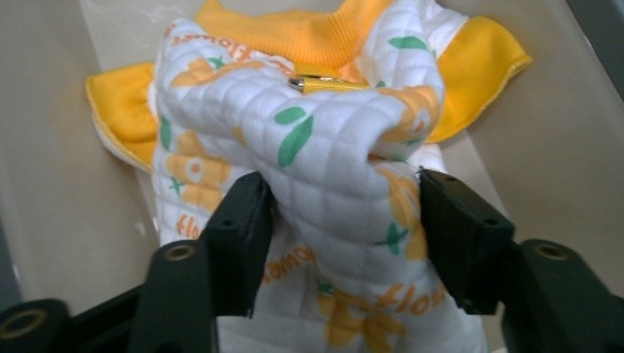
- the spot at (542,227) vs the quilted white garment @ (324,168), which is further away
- The spot at (542,227) is deeper.
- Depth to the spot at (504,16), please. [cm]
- Close to 12.7 cm.
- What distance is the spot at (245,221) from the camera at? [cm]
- Estimated at 7.0 cm.
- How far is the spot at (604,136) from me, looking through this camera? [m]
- Roughly 0.108 m from the viewpoint.
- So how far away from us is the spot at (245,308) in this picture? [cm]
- The spot at (245,308) sits about 7.0 cm away.
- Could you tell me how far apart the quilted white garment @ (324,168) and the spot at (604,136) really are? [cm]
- Around 10.7 cm.
